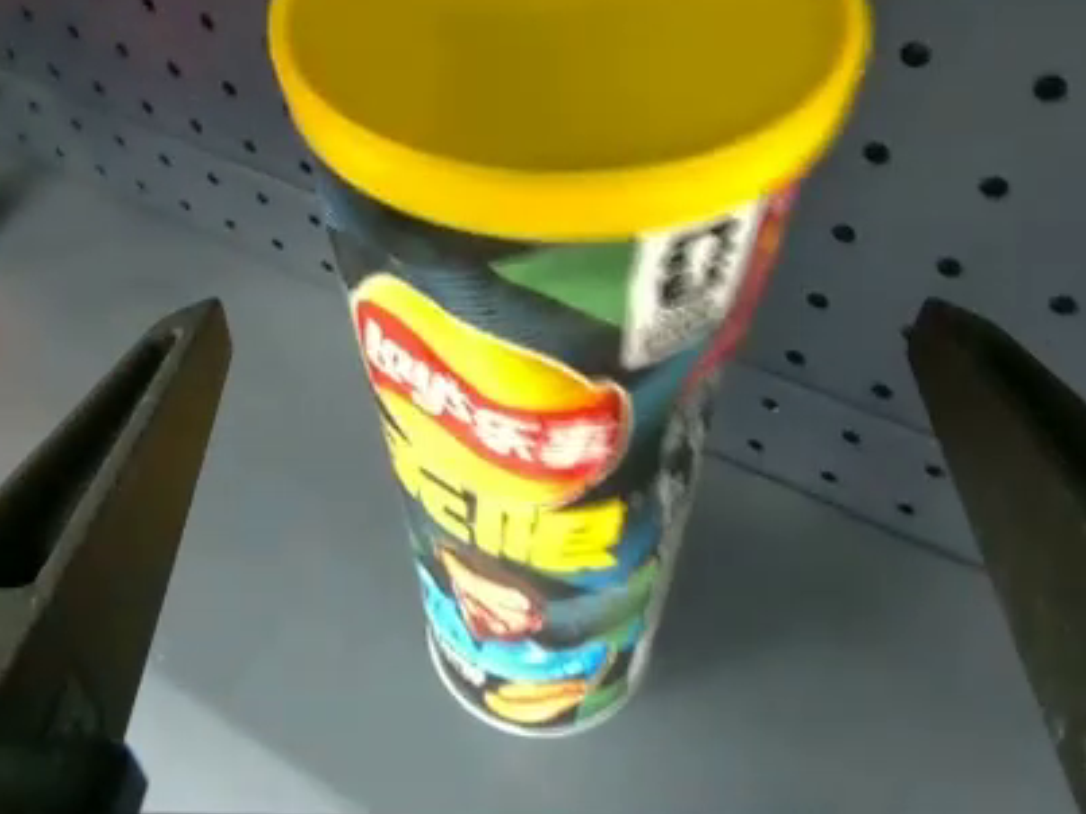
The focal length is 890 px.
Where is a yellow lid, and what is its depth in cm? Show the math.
Pixel: (572, 41)
Edge pixels: (273, 57), (863, 57)
Size in pixels = 863 - 273 = 590 px
Real size ≈ 6.3 cm
Depth = focal length · real size / size in pixels = 890 · 6.3 / 590 = 9.5 cm
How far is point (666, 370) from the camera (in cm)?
11.6
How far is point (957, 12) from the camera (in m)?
0.172
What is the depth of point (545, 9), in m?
0.098
